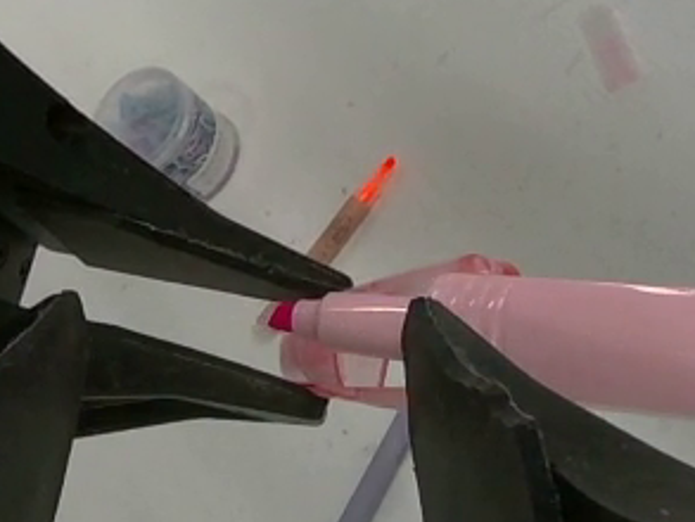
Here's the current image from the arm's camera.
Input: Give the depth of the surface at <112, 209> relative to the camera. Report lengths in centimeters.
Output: approx. 17.8 cm
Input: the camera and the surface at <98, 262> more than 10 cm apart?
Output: yes
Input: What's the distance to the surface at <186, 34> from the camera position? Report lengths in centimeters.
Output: approx. 54.2 cm
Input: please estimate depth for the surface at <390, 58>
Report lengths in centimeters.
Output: approx. 47.2 cm
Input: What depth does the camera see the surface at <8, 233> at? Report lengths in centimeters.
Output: approx. 20.3 cm
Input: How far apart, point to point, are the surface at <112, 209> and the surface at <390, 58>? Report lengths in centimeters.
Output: approx. 31.5 cm
